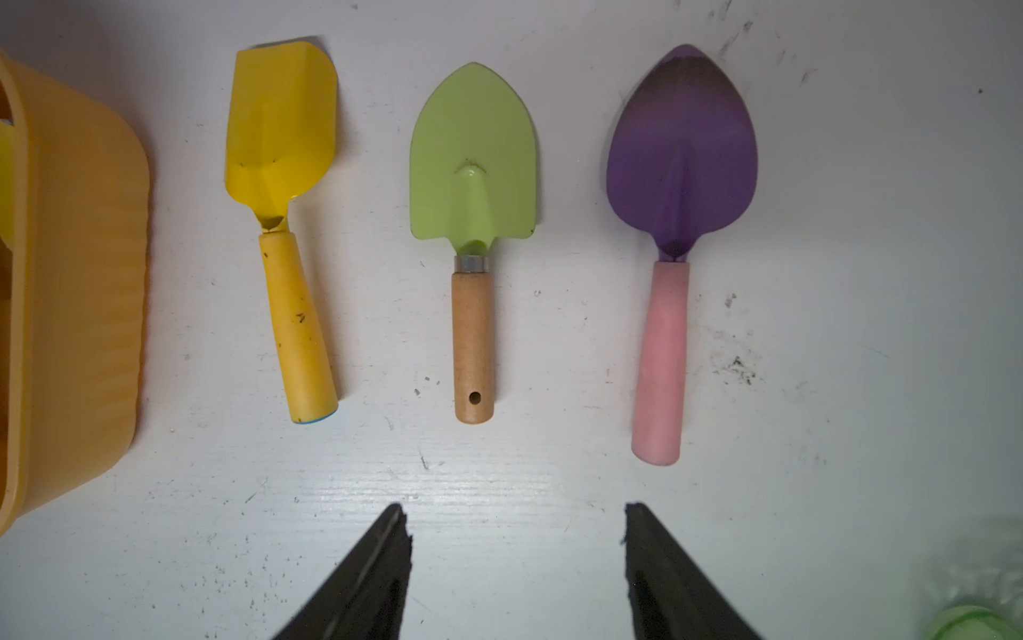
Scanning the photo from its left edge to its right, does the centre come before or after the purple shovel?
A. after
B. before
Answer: B
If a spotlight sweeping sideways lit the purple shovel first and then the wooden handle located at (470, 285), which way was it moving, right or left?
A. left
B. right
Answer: A
